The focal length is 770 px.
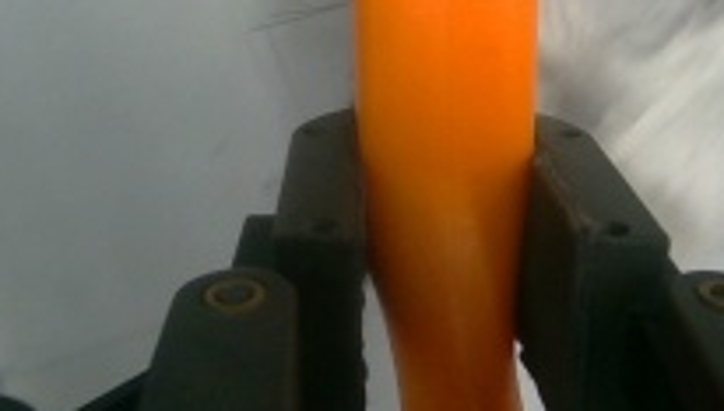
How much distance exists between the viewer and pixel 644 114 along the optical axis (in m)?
0.155

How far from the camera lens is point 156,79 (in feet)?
0.524

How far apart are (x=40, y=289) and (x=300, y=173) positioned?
0.329ft

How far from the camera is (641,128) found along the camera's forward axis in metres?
0.155

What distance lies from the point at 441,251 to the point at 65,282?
0.343ft

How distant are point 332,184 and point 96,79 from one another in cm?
9.3

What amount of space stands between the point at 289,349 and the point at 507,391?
4.2 cm

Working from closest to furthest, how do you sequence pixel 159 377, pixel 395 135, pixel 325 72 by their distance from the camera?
pixel 159 377 → pixel 395 135 → pixel 325 72

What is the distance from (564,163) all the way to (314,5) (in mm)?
82

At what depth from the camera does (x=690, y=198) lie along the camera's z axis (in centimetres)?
15.7

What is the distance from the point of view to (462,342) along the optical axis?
9.5cm

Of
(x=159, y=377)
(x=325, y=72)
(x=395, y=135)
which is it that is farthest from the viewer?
(x=325, y=72)

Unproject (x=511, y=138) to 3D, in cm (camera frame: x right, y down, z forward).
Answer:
(1.8, -0.8, 9.0)

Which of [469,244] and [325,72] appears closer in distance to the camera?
[469,244]

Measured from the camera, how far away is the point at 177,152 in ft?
0.528

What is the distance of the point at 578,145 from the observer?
0.317ft

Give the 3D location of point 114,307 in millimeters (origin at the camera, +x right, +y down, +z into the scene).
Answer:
(-53, 21, 166)

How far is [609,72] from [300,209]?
96mm

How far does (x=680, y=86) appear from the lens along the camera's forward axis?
6.07 inches

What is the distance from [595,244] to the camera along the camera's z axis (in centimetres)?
7.6

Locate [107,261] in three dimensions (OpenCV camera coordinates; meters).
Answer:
(-0.054, 0.012, 0.165)

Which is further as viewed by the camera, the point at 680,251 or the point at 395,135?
the point at 680,251

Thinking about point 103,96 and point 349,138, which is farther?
point 103,96
